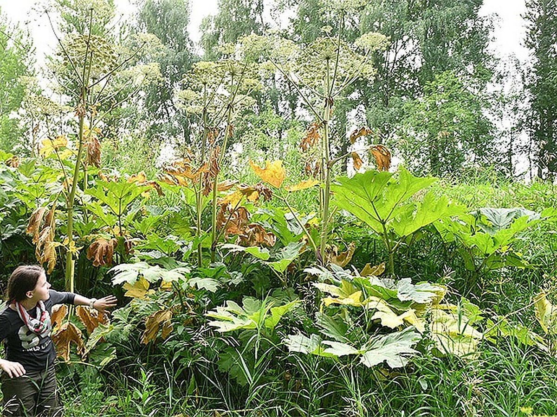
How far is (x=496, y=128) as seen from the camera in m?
17.9

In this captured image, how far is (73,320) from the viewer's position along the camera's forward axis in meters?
3.07

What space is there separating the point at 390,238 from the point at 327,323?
2.54 feet

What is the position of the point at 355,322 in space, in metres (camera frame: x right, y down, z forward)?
(0.37, 0.55, 2.71)

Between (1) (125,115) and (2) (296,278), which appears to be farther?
(1) (125,115)

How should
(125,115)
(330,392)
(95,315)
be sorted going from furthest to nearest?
1. (125,115)
2. (95,315)
3. (330,392)

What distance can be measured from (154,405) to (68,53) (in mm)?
1850

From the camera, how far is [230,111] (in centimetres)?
318

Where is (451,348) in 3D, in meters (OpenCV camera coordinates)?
(0.75, 0.60, 2.45)

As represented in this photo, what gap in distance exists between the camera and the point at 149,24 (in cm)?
2409

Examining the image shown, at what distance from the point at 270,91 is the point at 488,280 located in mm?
18862

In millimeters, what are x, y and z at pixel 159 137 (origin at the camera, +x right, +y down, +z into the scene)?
(-1735, -1036, 8305)

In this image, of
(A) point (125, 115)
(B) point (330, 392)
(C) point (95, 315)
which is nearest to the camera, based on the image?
(B) point (330, 392)

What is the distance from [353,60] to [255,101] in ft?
2.65

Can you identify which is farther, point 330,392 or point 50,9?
point 50,9

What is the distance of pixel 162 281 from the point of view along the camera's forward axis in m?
2.97

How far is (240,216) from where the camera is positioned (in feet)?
10.1

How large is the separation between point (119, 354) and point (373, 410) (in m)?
1.43

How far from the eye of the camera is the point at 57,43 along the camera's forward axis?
10.00 feet

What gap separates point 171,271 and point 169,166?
115 cm

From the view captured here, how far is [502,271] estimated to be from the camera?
3.43m

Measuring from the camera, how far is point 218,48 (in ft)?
11.0

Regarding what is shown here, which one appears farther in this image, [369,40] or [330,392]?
[369,40]
